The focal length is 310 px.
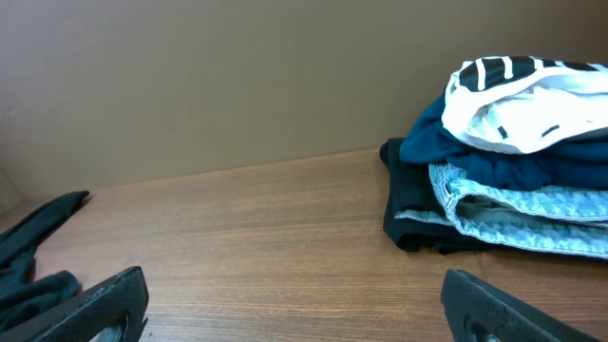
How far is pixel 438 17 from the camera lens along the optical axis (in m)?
0.471

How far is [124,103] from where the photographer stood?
2.153 feet

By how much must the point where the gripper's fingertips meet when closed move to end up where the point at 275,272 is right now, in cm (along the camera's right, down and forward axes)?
(-3.1, 8.8, 27.5)

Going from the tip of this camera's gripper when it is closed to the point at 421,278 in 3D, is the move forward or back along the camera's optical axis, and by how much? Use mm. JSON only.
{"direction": "forward", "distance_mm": 214}

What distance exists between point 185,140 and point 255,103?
7.60 inches

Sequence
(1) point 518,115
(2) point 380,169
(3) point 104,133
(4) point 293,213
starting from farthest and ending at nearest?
(3) point 104,133
(2) point 380,169
(4) point 293,213
(1) point 518,115

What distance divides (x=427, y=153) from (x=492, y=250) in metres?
0.141

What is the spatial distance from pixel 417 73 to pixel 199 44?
15.34 inches

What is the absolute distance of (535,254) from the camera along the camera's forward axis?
0.301 metres

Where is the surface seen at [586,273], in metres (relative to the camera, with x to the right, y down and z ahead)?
(0.253, 0.091, 0.271)

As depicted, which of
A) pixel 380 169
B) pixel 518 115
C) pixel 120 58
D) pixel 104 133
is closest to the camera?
pixel 518 115

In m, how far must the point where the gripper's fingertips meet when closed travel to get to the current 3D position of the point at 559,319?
0.267

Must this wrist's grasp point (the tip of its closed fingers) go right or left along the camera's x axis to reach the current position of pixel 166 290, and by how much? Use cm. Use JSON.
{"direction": "left", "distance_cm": 17.0}

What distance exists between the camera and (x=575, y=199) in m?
0.303

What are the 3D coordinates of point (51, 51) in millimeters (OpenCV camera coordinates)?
(-508, -241, 621)

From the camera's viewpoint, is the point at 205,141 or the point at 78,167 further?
the point at 78,167

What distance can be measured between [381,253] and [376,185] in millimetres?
150

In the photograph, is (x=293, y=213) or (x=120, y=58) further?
(x=120, y=58)

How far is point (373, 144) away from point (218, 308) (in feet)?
1.345

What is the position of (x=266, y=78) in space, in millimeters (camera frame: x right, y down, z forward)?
(-64, -170, 572)

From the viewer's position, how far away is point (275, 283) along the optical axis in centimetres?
35.2

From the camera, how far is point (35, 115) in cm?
72.0

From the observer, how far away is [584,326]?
23.4 cm

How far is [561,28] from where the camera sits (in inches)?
17.73

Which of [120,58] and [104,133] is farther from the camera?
[104,133]

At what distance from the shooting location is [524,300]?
26.3 centimetres

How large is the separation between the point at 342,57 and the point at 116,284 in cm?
51.6
